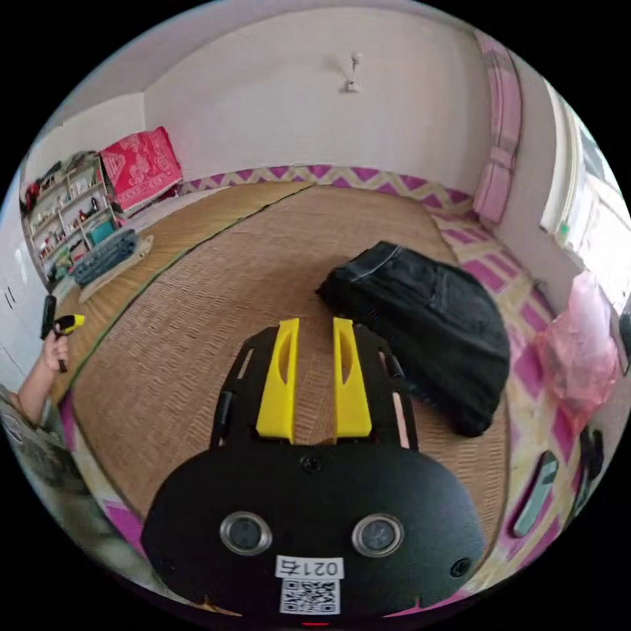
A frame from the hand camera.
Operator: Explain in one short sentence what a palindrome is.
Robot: A palindrome is a word or phrase that reads the same forwards and backwards, such as "level".
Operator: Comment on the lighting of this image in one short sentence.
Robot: Daylight from the window on the right lights the room, and the window itself looks overexposed.
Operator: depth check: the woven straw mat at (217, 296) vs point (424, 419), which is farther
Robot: The woven straw mat at (217, 296) is the farther one.
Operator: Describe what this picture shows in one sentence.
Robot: A wide fisheye view from a black gripper with yellow fingers shows a room with woven mats on the floor, a dark garment lying on them, a cluttered shelf at the left and a bright window at the right.
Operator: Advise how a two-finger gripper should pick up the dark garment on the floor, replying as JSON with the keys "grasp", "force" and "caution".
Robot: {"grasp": "pinch a raised fold or edge of the fabric between the two fingers", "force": "firm enough that the cloth does not slip", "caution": "lift slowly and avoid catching the mat underneath"}
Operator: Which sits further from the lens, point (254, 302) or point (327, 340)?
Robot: Point (254, 302) is the more distant one.
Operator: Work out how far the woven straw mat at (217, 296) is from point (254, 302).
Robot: Best guess: 10.5 centimetres.
